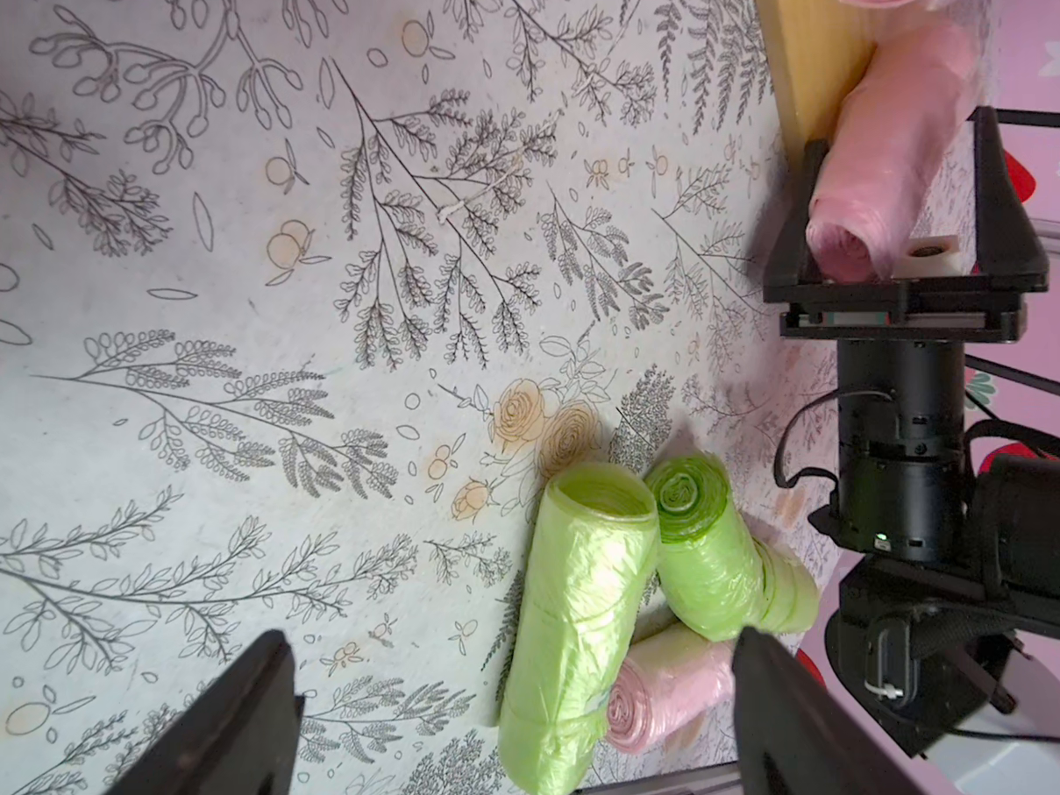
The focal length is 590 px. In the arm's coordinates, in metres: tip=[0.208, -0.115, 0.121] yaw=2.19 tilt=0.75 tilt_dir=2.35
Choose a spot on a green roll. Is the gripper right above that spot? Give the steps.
Green roll: pixel (594, 534)
Spot straight below the gripper: (268, 401)
Offset right in the picture ≈ 0.105 m
Offset up in the picture ≈ -0.081 m
Picture right, in the arm's axes = (cos(yaw), sin(yaw)) = (cos(2.19), sin(2.19)) = (-0.580, 0.814)
Picture up, in the arm's axes = (-sin(yaw), cos(yaw)) = (-0.814, -0.580)
Move = offset right × picture right + offset up × picture up = 0.105 × (-0.580, 0.814) + (-0.081) × (-0.814, -0.580) = (0.005, 0.132) m
Goal = tip + move = (0.208, -0.115) + (0.005, 0.132) = (0.213, 0.017) m
Length of the move = √(0.005² + 0.132²) = 0.132 m
Lined up (within 0.02 m)? 0.132 ≥ 0.02, so no
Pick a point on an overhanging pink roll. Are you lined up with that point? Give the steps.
Overhanging pink roll: pixel (910, 99)
Spot straight below the gripper: (268, 401)
Offset right in the picture ≈ 0.310 m
Offset up in the picture ≈ 0.074 m
Picture right, in the arm's axes = (cos(yaw), sin(yaw)) = (cos(2.19), sin(2.19)) = (-0.580, 0.814)
Picture up, in the arm's axes = (-sin(yaw), cos(yaw)) = (-0.814, -0.580)
Move = offset right × picture right + offset up × picture up = 0.310 × (-0.580, 0.814) + 0.074 × (-0.814, -0.580) = (-0.240, 0.209) m
Goal = tip + move = (0.208, -0.115) + (-0.240, 0.209) = (-0.032, 0.094) m
Length of the move = √((-0.240)² + 0.209²) = 0.318 m
Lined up (within 0.02 m)? 0.318 ≥ 0.02, so no
